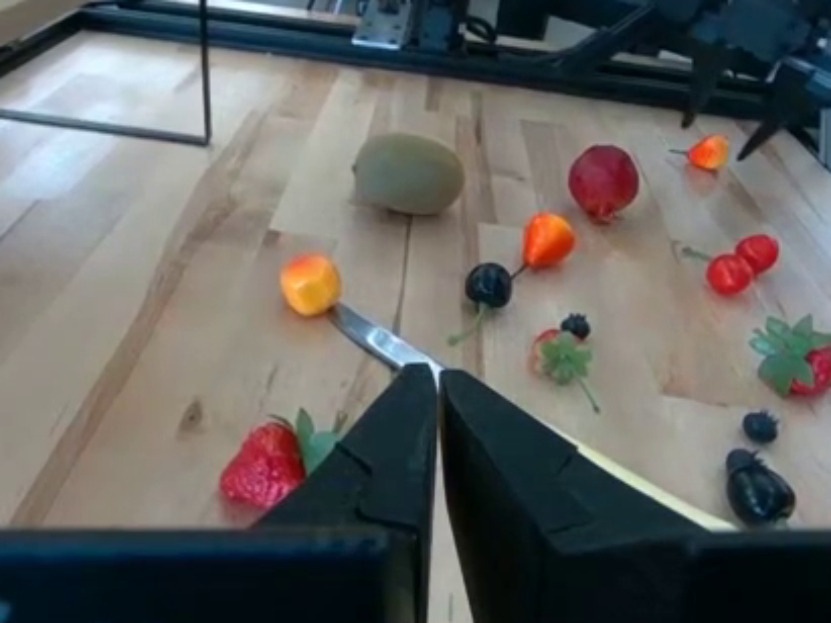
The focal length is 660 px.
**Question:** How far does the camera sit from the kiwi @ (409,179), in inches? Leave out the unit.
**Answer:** 16.3

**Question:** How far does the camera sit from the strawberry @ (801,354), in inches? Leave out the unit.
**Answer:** 12.7

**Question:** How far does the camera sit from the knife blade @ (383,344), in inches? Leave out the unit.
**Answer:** 12.8

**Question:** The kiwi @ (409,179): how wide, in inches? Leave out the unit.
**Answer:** 2.7

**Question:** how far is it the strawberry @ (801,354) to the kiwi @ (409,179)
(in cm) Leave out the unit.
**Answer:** 23.4

